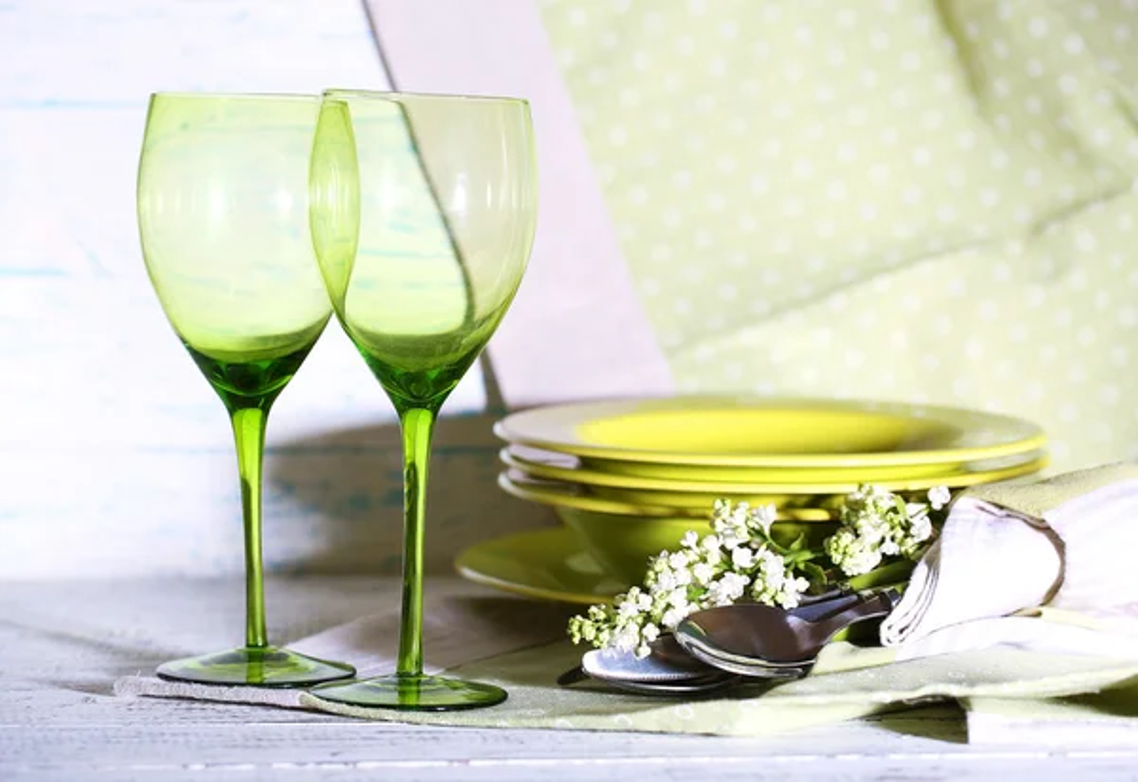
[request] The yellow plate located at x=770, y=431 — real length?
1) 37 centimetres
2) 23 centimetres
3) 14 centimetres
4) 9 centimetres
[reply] 2
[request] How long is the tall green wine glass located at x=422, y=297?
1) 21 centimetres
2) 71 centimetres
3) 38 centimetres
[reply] 1
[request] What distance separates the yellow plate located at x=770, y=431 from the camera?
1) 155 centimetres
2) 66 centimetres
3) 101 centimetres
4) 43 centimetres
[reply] 3
